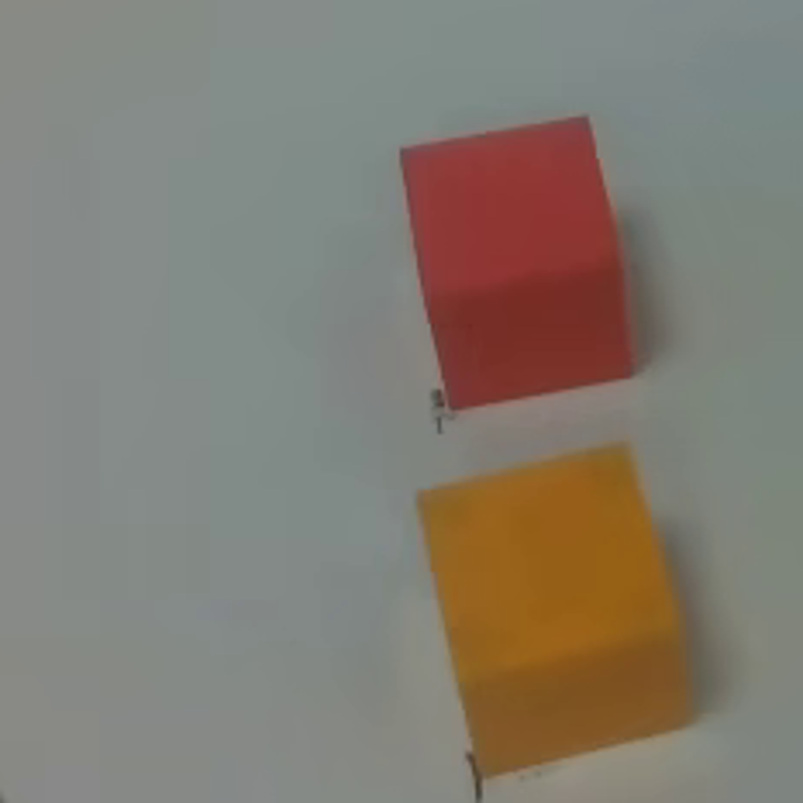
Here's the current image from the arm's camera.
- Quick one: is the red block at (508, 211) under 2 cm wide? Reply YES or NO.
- NO.
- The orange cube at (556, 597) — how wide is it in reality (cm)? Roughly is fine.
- Roughly 4 cm.
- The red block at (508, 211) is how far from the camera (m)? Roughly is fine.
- Roughly 0.42 m.
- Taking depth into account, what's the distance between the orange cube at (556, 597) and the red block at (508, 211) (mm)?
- Roughly 89 mm.
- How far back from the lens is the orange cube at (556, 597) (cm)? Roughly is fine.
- Roughly 37 cm.
